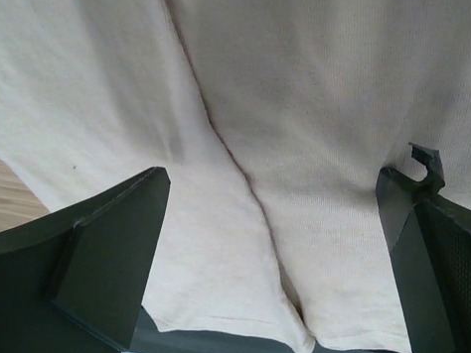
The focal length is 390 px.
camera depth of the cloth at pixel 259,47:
12.0 cm
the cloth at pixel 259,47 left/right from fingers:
0.3 cm left
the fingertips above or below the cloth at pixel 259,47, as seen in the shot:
below
